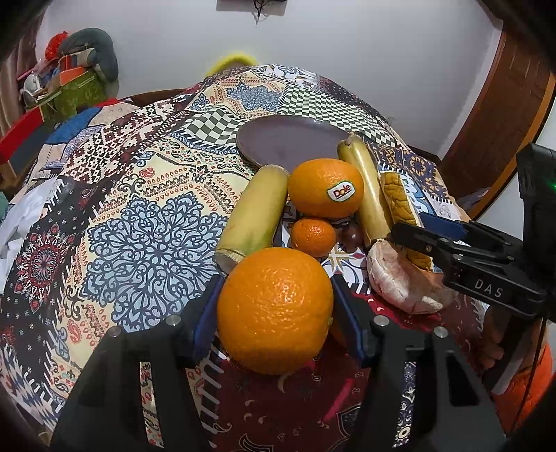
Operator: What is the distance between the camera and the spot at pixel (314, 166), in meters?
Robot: 0.152 m
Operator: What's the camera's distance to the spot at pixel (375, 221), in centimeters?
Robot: 17.0 cm
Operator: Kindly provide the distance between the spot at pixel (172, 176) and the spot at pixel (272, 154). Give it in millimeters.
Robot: 123 mm
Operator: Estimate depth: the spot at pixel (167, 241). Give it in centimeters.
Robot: 14.8 cm
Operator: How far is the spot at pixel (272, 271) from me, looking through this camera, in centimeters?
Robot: 9.2 cm
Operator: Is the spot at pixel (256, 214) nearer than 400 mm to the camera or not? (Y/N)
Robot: Y
